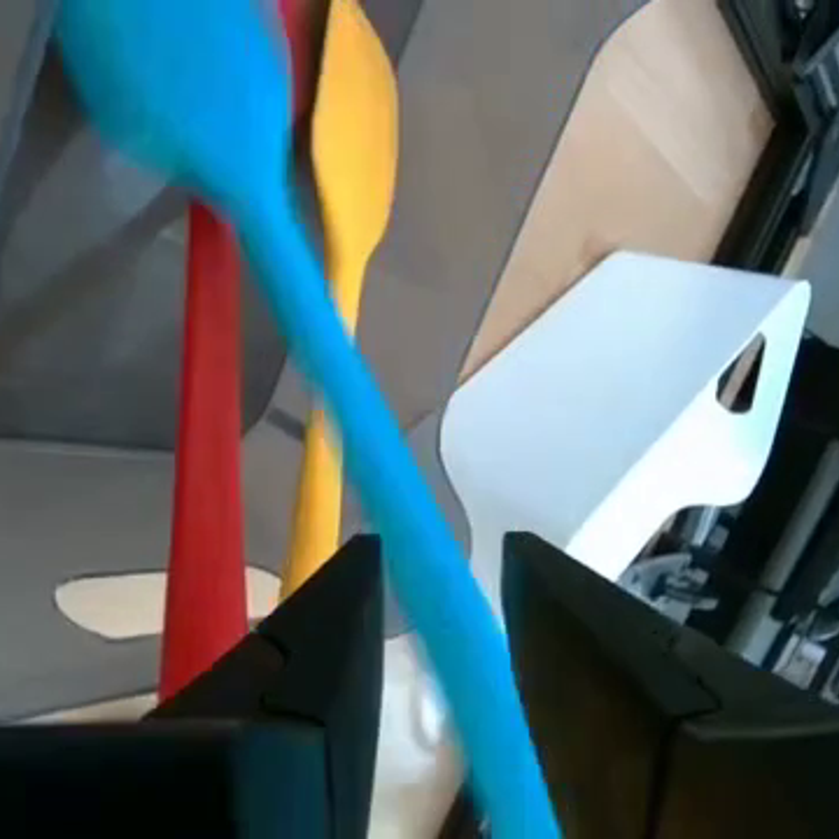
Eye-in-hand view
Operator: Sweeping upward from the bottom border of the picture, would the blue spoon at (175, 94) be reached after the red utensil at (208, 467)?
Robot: yes
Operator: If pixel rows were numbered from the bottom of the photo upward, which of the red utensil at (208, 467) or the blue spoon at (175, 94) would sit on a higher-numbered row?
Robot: the blue spoon
